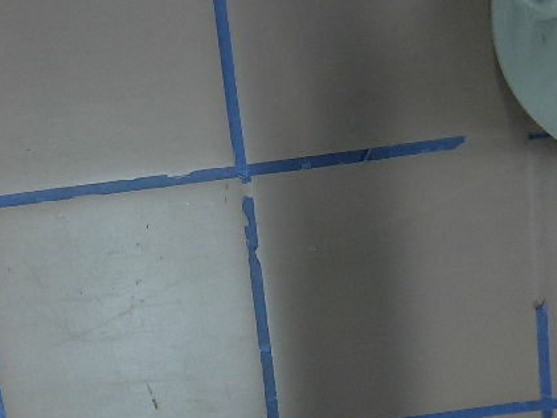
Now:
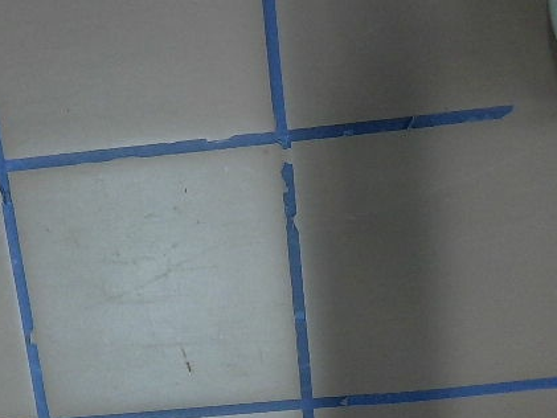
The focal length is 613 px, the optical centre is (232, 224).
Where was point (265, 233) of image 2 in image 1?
[228, 267]
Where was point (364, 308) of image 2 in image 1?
[329, 339]
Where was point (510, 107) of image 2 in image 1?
[462, 138]
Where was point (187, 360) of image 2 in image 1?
[153, 397]
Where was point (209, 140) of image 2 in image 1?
[170, 176]
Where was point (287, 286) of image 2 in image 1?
[252, 319]
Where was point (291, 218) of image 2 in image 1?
[253, 252]
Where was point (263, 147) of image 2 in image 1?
[223, 181]
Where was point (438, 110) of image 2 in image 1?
[393, 142]
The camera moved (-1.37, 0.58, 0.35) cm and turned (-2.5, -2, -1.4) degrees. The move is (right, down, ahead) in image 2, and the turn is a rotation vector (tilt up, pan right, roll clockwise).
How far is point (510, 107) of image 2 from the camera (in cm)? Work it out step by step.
Match in image 1: (462, 138)
Lens distortion: small
Without the rotation = (462, 138) rotated by (2.5, 2, 1.4) degrees = (491, 115)
Shift in x = 491 - 510 = -19 px
Pixels from centre = 491 - 232 = 259 px
Depth = (focal length × move right - pixels from centre × move ahead) / shift = (613 × (-1.37) - 259 × 0.35) / (-19) = (-839.81 - 90.65) / (-19) = -930.46 / (-19) = 49.0 cm
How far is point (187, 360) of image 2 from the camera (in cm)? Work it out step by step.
Match in image 1: (153, 397)
Lens distortion: small
Without the rotation = (153, 397) rotated by (2.5, 2, 1.4) degrees = (172, 366)
Shift in x = 172 - 187 = -15 px
Pixels from centre = 172 - 232 = -60 px
Depth = (focal length × move right - pixels from centre × move ahead) / shift = (613 × (-1.37) - (-60) × 0.35) / (-15) = (-839.81 - (-21)) / (-15) = -818.81 / (-15) = 54.6 cm
